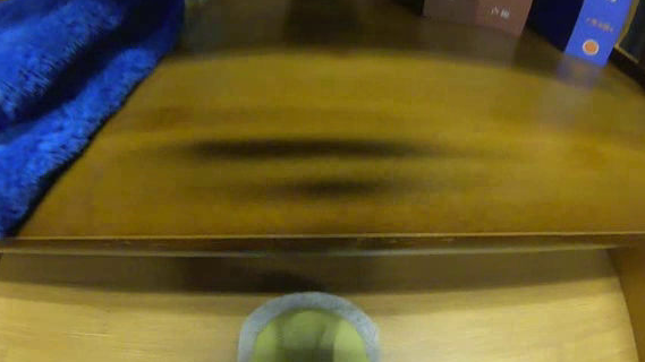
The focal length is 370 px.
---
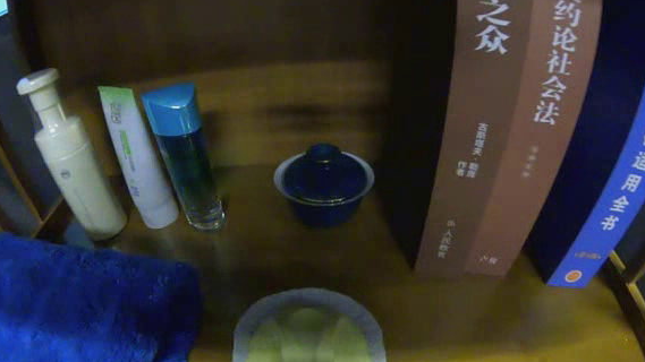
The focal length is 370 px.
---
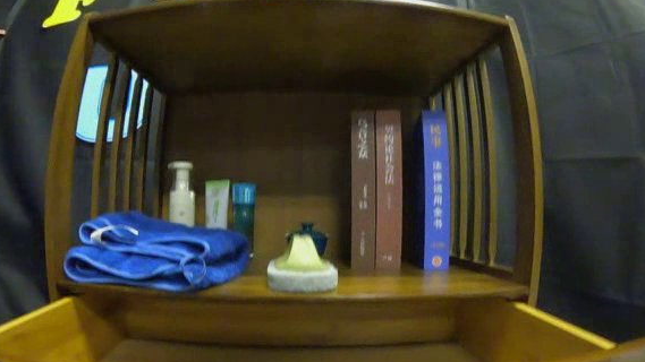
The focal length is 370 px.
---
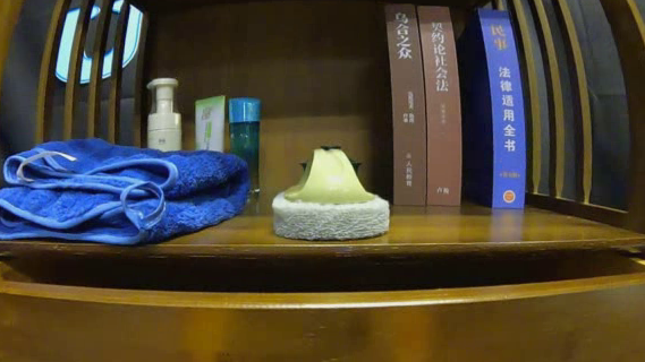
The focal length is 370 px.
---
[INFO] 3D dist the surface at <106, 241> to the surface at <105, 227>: 1.2 cm
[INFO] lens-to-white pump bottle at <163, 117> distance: 43.2 cm
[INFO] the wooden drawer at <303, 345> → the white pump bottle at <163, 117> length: 39.9 cm
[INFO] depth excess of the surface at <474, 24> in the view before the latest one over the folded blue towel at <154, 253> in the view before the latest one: 7.6 cm
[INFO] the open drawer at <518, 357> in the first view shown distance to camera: 17.2 cm
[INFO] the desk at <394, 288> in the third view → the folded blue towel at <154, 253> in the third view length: 25.4 cm
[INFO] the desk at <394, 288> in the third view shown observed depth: 37.3 cm
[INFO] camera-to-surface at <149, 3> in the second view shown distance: 27.2 cm
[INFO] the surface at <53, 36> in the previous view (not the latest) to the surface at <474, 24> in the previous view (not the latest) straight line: 140.3 cm
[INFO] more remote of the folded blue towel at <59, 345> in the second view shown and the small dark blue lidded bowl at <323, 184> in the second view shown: the small dark blue lidded bowl
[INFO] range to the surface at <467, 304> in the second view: 23.1 cm
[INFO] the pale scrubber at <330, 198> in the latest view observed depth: 21.2 cm
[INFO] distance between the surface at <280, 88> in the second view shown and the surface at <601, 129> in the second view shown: 26.4 cm
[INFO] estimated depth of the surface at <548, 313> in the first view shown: 19.1 cm
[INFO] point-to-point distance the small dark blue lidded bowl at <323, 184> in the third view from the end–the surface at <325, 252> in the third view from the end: 6.1 cm
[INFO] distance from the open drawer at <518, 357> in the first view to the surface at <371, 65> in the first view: 20.0 cm
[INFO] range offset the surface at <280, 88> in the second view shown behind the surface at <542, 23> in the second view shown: 19.4 cm
